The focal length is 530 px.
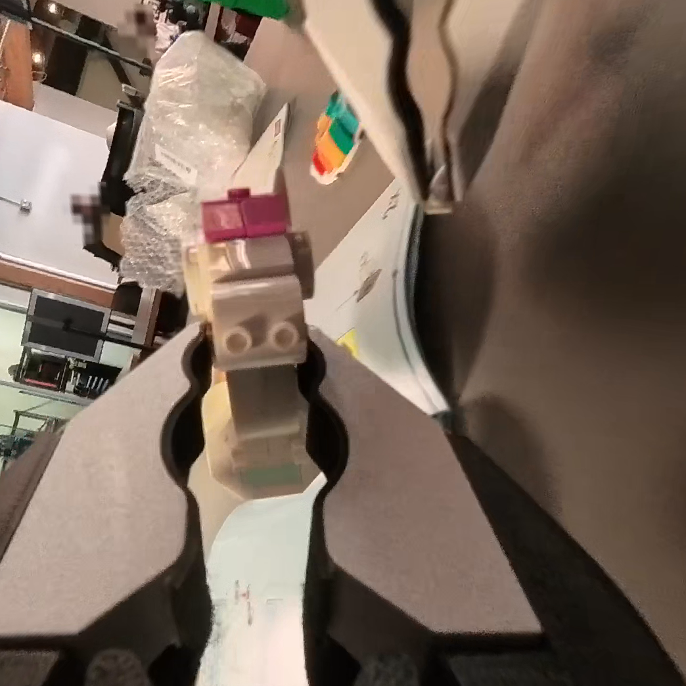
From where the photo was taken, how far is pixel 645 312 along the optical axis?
130mm

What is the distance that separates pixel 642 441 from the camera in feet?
0.40

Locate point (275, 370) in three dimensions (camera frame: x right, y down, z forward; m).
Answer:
(-0.016, 0.007, 0.111)

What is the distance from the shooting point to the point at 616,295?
13.8 centimetres

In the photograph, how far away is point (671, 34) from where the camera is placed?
0.485 ft

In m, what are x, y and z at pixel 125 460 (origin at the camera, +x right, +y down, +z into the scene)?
(-0.037, 0.020, 0.082)

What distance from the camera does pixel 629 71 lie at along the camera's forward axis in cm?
15.6

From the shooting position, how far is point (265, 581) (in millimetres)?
209

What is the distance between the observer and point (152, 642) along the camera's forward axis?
63 mm

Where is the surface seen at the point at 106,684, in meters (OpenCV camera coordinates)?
(-0.026, 0.038, 0.051)

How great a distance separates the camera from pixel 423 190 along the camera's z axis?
0.602 feet

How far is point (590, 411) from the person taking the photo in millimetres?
134
